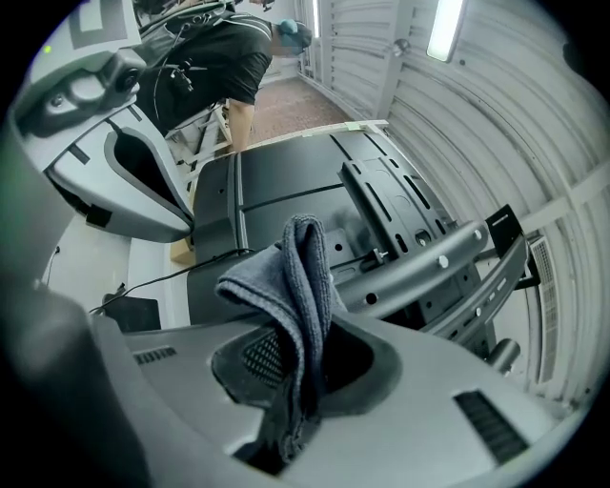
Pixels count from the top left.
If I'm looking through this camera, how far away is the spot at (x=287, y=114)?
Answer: 2.072 m
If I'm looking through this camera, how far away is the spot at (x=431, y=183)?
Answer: 1.360 m
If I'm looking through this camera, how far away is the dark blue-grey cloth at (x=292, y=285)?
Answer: 0.080 m
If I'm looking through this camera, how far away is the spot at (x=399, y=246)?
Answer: 0.183 m
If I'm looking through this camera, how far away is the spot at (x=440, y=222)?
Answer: 0.192 m
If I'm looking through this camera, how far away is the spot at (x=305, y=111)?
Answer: 2.102 m
